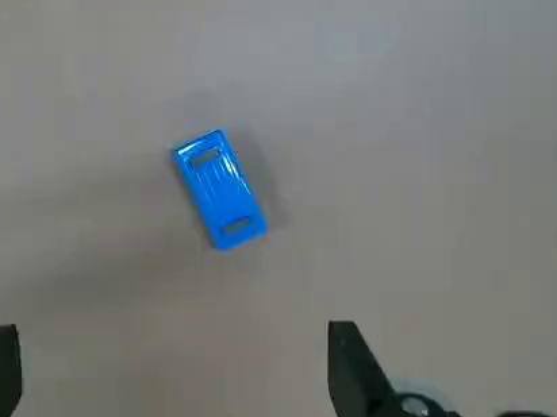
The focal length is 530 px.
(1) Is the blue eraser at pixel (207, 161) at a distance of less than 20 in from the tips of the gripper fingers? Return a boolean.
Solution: True
